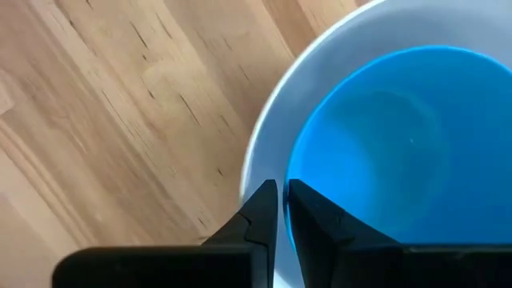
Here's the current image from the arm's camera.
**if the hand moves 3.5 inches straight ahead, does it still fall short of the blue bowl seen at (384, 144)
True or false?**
False.

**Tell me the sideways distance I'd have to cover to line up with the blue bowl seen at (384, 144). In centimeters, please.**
right by 6.1

